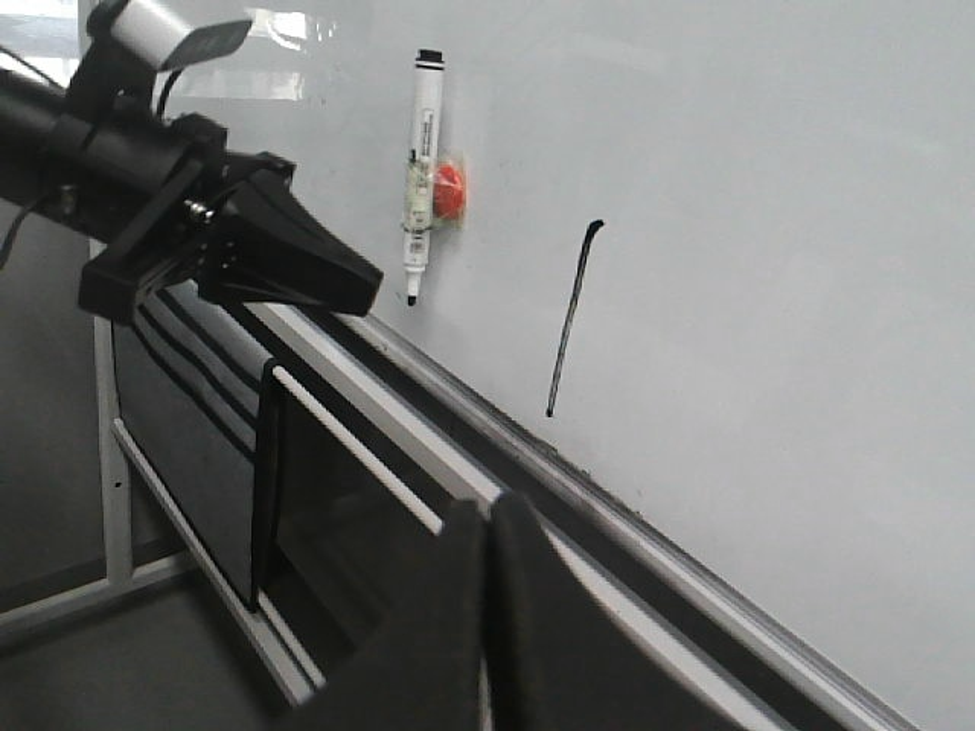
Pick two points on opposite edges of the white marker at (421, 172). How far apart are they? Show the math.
Physical size: about 13.9 cm
Edges: (412, 305), (431, 50)
Size in pixels = sqrt((431 - 412)^2 + (305 - 50)^2) = 256 px
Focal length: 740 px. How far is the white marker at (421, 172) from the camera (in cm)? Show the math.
Depth = focal length * physical size / size in pixels = 740 * 13.9 / 256 = 40.2 cm
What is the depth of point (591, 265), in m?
0.348
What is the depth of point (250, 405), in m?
0.673
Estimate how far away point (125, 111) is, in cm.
31.0
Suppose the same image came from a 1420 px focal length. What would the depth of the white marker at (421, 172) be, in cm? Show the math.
Depth = focal length * physical size / size in pixels = 1420 * 13.9 / 256 = 77.1 cm
